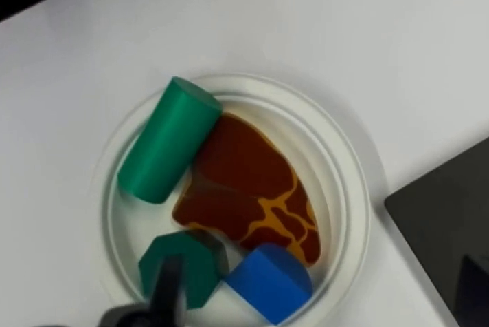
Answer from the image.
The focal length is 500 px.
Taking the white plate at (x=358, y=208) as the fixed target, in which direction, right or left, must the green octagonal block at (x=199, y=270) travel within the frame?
right
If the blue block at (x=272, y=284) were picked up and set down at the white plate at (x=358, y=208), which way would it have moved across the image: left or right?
right
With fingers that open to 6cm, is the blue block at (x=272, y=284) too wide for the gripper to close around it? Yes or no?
No
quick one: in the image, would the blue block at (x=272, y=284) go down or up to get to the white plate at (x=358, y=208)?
up
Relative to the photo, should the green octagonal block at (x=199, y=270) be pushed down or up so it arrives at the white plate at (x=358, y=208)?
up
